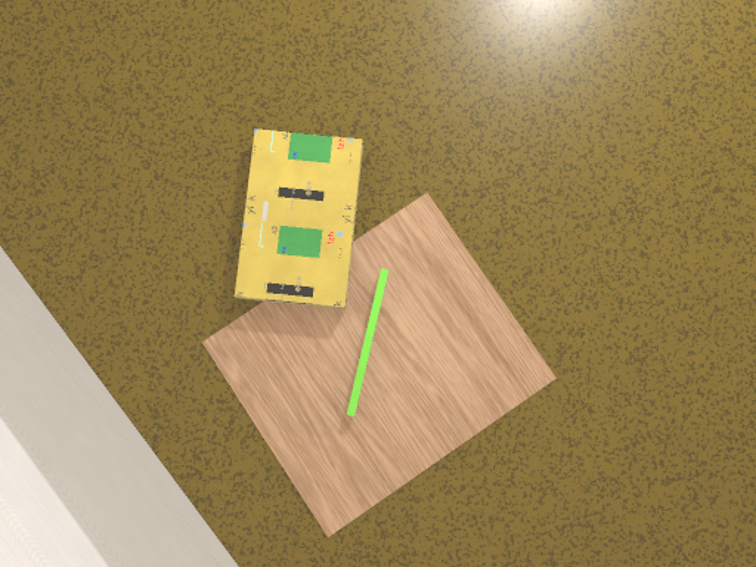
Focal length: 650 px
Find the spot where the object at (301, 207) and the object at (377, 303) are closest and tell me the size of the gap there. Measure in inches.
1.4 inches

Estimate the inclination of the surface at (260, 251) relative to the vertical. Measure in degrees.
90°

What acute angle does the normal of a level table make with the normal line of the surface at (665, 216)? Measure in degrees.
0°

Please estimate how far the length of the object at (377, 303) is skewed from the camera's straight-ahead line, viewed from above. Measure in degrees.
11°

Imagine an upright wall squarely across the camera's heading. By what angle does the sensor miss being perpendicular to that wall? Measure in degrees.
6°

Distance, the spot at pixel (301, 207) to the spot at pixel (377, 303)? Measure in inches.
6.5 inches

